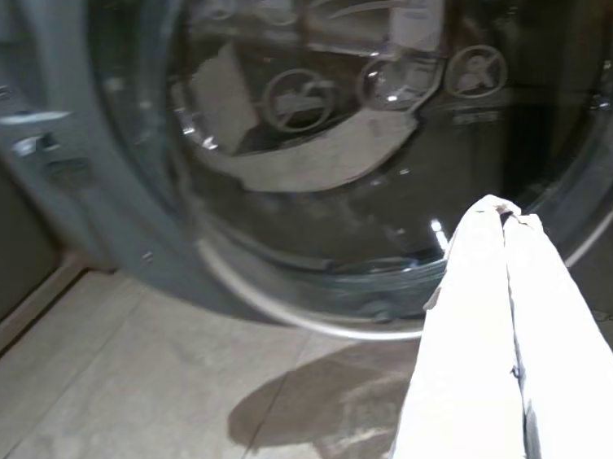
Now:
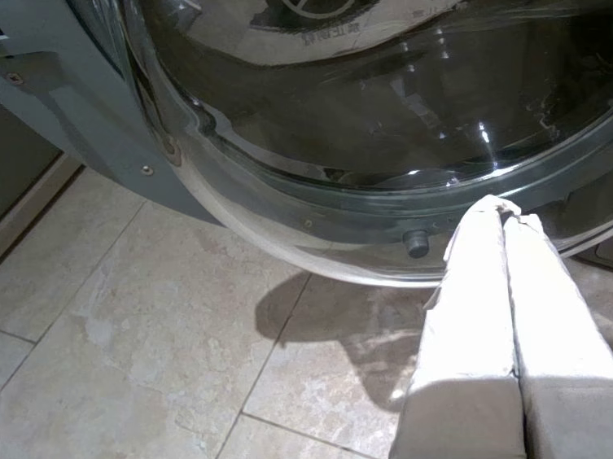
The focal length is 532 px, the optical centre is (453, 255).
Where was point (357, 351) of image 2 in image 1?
[330, 452]
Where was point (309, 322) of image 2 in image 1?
[282, 426]
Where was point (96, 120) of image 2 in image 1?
[112, 214]
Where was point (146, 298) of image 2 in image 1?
[119, 412]
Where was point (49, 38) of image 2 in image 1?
[87, 148]
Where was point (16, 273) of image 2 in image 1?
out of view
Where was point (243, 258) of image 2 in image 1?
[219, 368]
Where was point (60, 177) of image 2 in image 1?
[42, 301]
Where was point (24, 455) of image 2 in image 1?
out of view
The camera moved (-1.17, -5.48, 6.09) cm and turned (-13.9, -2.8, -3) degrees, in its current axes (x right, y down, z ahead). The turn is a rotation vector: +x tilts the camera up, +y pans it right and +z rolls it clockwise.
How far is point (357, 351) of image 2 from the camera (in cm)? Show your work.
In image 1: (330, 452)
Lens distortion: small
With the camera's turn undone = (330, 452) rotated by (13.9, 2.8, 3) degrees = (357, 308)
Shift in y = 308 − 351 = -43 px
Pixels from centre = 308 − 255 = 53 px
Depth = (focal length × move down − pixels from centre × move ahead) ÷ shift = (532 × (-5.48) − 53 × 6.09) ÷ (-43) = (-2915.36 − 322.77) ÷ (-43) = -3238.13 ÷ (-43) = 75.3 cm
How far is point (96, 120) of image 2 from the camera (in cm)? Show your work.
In image 1: (112, 214)
Lens distortion: small
With the camera's turn undone = (112, 214) rotated by (13.9, 2.8, 3) degrees = (137, 64)
Shift in y = 64 − 120 = -56 px
Pixels from centre = 64 − 255 = -191 px
Depth = (focal length × move down − pixels from centre × move ahead) ÷ shift = (532 × (-5.48) − (-191) × 6.09) ÷ (-56) = (-2915.36 − (-1163.19)) ÷ (-56) = -1752.17 ÷ (-56) = 31.3 cm
